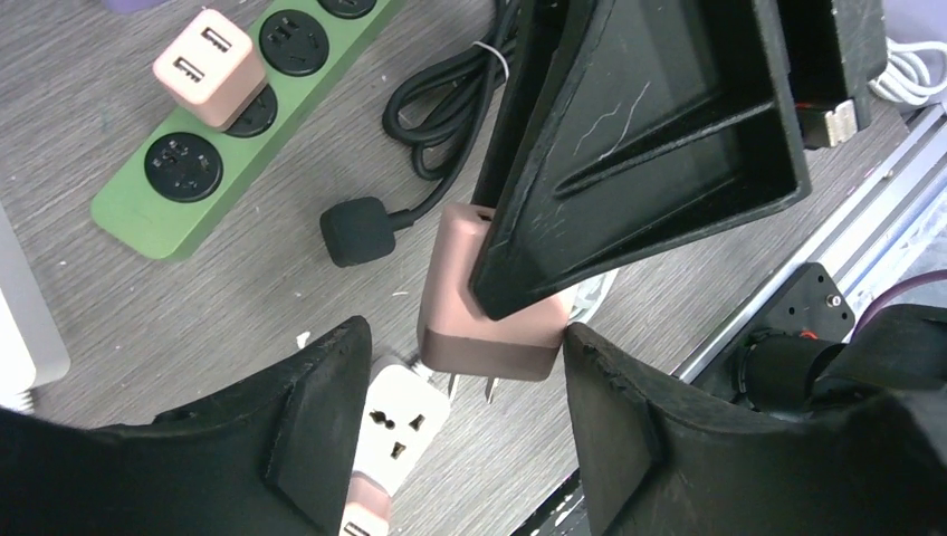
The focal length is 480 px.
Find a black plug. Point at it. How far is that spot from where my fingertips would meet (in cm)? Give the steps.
Where the fingertips would meet: pixel (465, 329), depth ≈ 14.9 cm
Black plug: pixel (356, 226), depth ≈ 26.3 cm
Forward = object depth − fingertip depth = 26.3 − 14.9 = 11.4 cm
Right of the fingertips ≈ -6.1 cm
Down from the fingertips ≈ -4.2 cm
Total distance = √(forward² + right² + down²) = √(11.4² + (-6.1)² + (-4.2)²) = 13.6 cm
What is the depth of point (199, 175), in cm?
24.7
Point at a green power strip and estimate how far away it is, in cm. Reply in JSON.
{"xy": [162, 226], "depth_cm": 24.5}
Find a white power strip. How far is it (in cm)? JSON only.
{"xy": [34, 357], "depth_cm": 23.1}
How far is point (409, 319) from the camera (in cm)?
30.8
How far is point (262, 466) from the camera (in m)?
0.07
